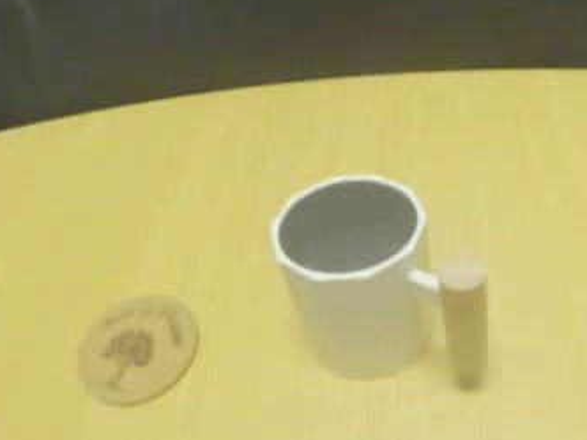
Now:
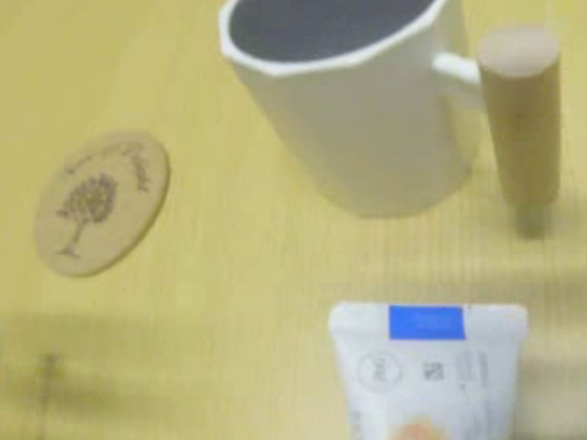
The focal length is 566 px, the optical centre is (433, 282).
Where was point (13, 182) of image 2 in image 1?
[53, 321]
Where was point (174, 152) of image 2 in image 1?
[201, 318]
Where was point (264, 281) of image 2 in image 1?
[278, 419]
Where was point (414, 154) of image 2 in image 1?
[393, 334]
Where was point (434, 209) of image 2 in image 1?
[401, 373]
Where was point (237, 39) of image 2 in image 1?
[285, 249]
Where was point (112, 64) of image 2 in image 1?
[141, 234]
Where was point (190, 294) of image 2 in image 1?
[219, 426]
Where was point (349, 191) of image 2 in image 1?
[345, 358]
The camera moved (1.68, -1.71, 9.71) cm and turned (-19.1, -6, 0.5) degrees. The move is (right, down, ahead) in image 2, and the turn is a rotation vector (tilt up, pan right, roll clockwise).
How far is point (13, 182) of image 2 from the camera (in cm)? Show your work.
Match in image 1: (53, 321)
Lens distortion: too large to triangulate
Depth ≈ 27.9 cm
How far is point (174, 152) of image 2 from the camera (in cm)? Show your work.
Match in image 1: (201, 318)
Lens distortion: too large to triangulate
Depth ≈ 26.7 cm
